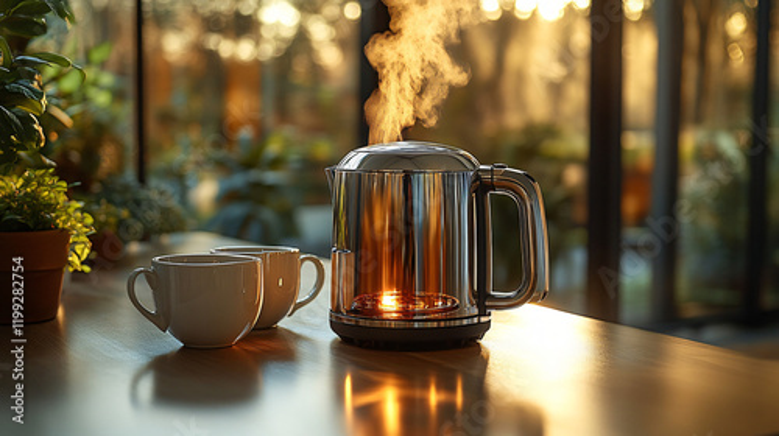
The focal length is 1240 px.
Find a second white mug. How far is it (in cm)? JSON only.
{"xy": [279, 279], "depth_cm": 128.1}
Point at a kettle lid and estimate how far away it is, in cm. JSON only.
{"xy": [408, 158], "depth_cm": 118.9}
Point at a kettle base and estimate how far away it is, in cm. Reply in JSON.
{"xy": [410, 337], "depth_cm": 118.7}
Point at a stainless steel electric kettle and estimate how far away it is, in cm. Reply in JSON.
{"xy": [426, 245], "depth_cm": 118.7}
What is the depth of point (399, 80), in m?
1.342
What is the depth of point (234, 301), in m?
1.190
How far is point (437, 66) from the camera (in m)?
1.321
